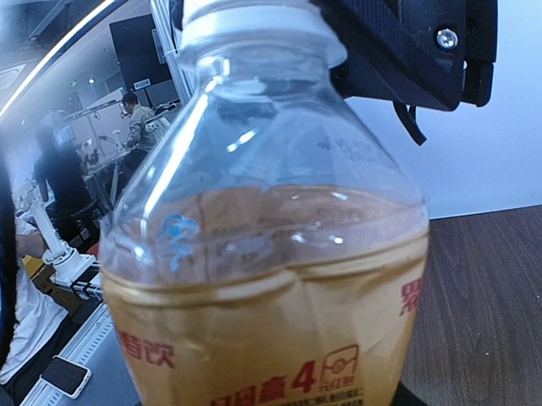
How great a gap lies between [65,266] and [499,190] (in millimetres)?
1280

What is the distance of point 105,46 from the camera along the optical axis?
3005 mm

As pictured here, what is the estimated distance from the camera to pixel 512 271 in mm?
392

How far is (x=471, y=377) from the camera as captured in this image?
27.7cm

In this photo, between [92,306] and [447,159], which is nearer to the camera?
[447,159]

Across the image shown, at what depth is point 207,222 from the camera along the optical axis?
0.054 meters

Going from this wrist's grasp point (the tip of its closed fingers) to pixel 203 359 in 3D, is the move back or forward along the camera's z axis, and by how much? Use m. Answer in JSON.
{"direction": "back", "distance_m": 0.042}

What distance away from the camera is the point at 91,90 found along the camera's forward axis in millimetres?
3307

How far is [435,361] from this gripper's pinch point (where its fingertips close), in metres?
0.369

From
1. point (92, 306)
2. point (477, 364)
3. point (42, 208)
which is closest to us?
point (477, 364)

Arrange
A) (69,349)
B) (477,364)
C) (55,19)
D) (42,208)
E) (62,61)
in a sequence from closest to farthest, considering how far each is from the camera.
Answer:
(477,364) → (69,349) → (42,208) → (55,19) → (62,61)

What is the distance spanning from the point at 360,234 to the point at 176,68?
2.387 feet

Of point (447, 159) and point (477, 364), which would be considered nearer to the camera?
point (477, 364)

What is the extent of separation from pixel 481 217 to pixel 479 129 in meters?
0.202

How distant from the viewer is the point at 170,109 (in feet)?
2.622

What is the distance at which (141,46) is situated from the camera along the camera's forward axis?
682 millimetres

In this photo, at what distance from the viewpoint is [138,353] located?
2.02 inches

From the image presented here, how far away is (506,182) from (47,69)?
5200 millimetres

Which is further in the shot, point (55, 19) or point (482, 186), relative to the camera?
point (55, 19)

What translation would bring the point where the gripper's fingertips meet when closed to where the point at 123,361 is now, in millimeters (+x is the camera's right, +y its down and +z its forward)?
(-311, 272, 374)

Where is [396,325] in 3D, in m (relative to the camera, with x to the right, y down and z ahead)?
(0.027, 0.028, 0.057)

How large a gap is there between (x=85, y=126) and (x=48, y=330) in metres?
3.145

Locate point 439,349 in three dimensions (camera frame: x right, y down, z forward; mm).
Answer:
(244, 219, 337)

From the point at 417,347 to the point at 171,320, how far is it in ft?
1.419

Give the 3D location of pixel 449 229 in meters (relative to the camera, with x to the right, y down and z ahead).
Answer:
(0.388, 0.063, 0.559)

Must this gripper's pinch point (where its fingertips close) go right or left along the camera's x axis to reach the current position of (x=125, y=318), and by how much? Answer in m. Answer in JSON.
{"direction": "left", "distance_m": 0.032}

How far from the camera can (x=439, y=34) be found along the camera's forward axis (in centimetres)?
6.6
